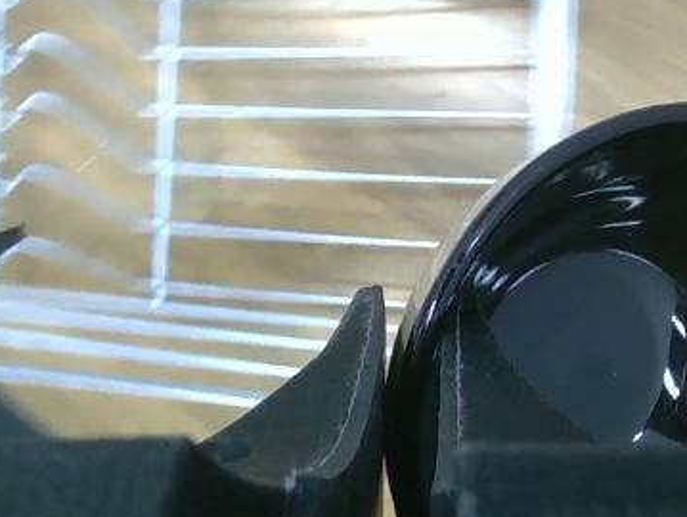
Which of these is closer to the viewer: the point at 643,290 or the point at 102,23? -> That's the point at 643,290.
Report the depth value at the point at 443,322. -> 0.119 m, roughly.
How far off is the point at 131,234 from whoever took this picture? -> Looks like 0.439 m.
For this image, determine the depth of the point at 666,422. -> Approximately 0.172 m.
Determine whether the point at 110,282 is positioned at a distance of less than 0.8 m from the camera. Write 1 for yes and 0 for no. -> 1
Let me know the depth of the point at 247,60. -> The point at 247,60 sits about 0.406 m away.
